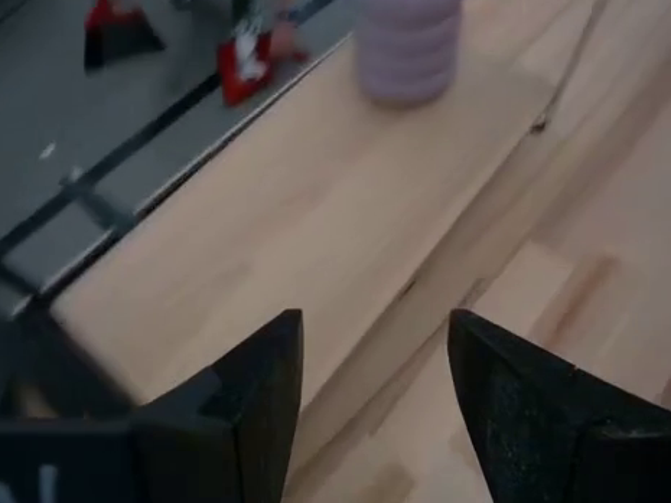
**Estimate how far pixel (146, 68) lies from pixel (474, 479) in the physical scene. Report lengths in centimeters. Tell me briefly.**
The actual distance between pixel (474, 479) and pixel (146, 68) is close to 188.1 centimeters.

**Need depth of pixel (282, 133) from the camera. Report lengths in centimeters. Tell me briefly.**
From the lens, pixel (282, 133) is about 40.1 centimeters away.

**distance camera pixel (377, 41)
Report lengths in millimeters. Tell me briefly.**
From the lens, pixel (377, 41) is about 352 millimeters away.

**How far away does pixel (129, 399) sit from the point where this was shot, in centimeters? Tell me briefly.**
The z-distance from the camera to pixel (129, 399) is 30.6 centimeters.

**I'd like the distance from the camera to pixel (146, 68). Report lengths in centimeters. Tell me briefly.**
From the viewpoint of this photo, pixel (146, 68) is 177.7 centimeters away.

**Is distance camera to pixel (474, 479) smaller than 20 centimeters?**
No.

